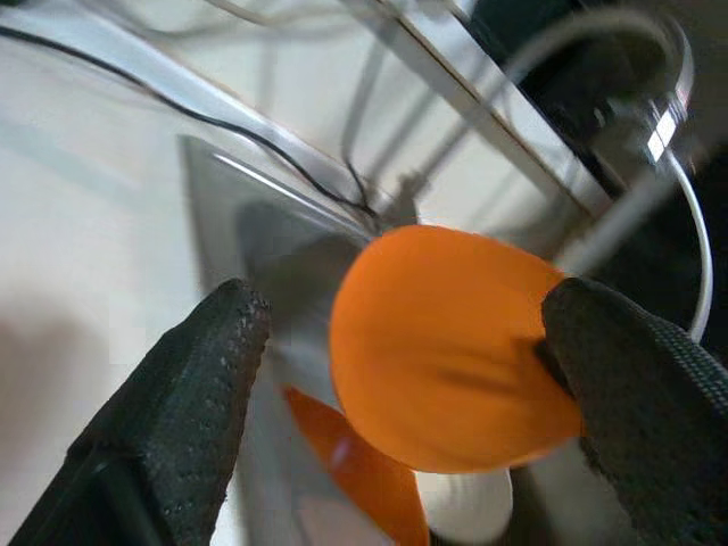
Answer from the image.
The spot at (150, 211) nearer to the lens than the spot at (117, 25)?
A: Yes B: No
A
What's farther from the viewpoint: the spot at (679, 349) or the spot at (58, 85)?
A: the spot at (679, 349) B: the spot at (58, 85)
B
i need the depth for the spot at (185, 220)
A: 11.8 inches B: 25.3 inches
A
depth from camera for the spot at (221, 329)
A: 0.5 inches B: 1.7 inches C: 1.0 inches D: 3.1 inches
D
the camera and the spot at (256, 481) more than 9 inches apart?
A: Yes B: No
B
